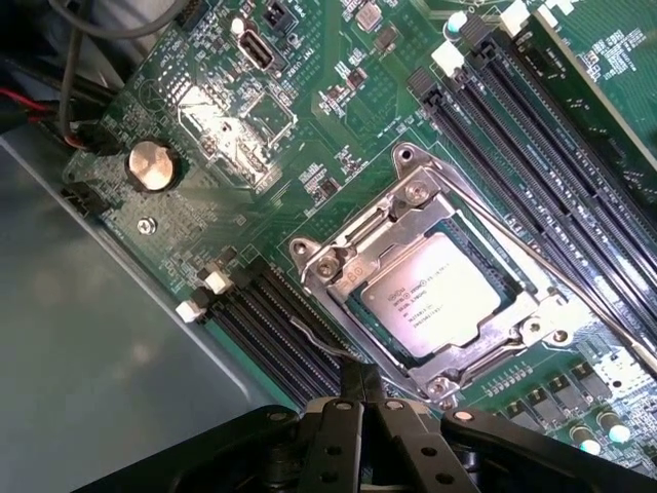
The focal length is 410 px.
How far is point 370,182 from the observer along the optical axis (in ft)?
0.51

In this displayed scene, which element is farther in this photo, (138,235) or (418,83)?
(138,235)

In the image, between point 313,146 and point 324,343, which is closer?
point 313,146

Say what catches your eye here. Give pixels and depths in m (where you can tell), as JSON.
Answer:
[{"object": "white latch", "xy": [216, 279], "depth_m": 0.160}, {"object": "thin retention wire", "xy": [578, 292]}, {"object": "cpu", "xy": [429, 294], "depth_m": 0.157}]

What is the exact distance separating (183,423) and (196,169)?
107mm

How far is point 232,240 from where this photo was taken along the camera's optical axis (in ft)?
0.57

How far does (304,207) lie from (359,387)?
74 mm

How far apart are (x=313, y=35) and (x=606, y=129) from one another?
10.0 centimetres

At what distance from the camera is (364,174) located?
0.16 meters

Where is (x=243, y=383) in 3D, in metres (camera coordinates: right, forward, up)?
(-0.039, 0.188, -0.062)

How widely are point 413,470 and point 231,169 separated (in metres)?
0.13

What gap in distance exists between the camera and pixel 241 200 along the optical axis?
168mm

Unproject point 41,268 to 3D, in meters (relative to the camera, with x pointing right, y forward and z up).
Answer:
(-0.120, 0.167, -0.007)

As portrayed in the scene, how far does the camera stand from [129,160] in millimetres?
166

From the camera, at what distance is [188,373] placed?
0.18 m

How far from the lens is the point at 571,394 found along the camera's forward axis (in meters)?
0.16

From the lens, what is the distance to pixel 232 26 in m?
0.14

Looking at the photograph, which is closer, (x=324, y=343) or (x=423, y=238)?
(x=423, y=238)
